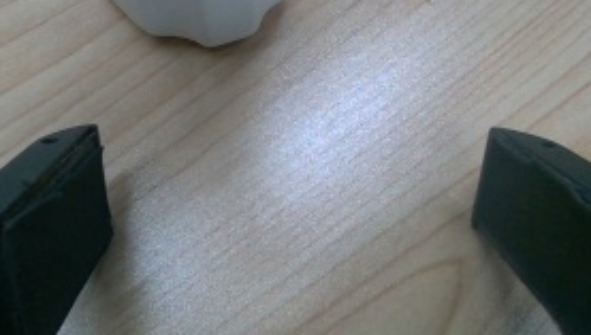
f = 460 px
How far back from the lens is the surface at column 453, row 169?
a. 11.1 centimetres
b. 22.0 centimetres
a
Is distance camera to the surface at column 453, row 3 smaller than 20 centimetres?
a. No
b. Yes
b
Depth reading at the surface at column 18, row 225?
a. 3.2 centimetres
b. 1.7 centimetres
c. 0.9 centimetres
d. 6.1 centimetres
d
Can you measure the surface at column 453, row 169 to the surface at column 555, row 129?
a. 3.0 centimetres
b. 12.1 centimetres
c. 6.0 centimetres
d. 24.3 centimetres
a
How far does the surface at column 321, row 257 lie from the point of view of this shot?
a. 40.1 centimetres
b. 20.0 centimetres
c. 10.0 centimetres
d. 5.0 centimetres
c
Depth of the surface at column 555, row 129 from the viewer?
a. 11.9 centimetres
b. 6.3 centimetres
c. 3.4 centimetres
a
Is the separation between the surface at column 246, row 286 and the camera under 20 centimetres?
a. Yes
b. No
a
Could you estimate how far the surface at column 540, row 316 is from the camera?
a. 10.0 centimetres
b. 2.5 centimetres
c. 5.0 centimetres
d. 19.8 centimetres
a
